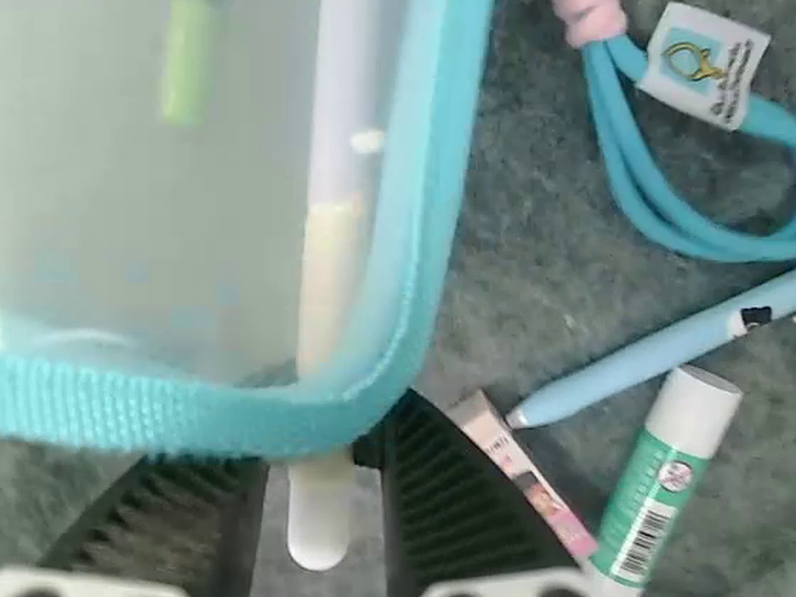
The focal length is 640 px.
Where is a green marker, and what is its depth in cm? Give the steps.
Location: (188, 56)
Edge pixels: (167, 28), (214, 35)
Apparent size = √((214 - 167)² + (35 - 28)²) = 48 px
Physical size ≈ 1.3 cm
Distance from the camera = focal length · physical size / apparent size = 640 · 1.3 / 48 = 17.3 cm
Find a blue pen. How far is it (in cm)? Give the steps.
Location: (667, 353)
Edge pixels: (653, 334), (669, 370)
Apparent size = √((669 - 653)² + (370 - 334)²) = 39 px
Physical size ≈ 1.2 cm
Distance from the camera = focal length · physical size / apparent size = 640 · 1.2 / 39 = 19.7 cm
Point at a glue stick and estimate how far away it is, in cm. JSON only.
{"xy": [667, 475], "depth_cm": 19.9}
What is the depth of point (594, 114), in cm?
19.6
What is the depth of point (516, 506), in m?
0.091
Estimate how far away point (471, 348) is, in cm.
21.4
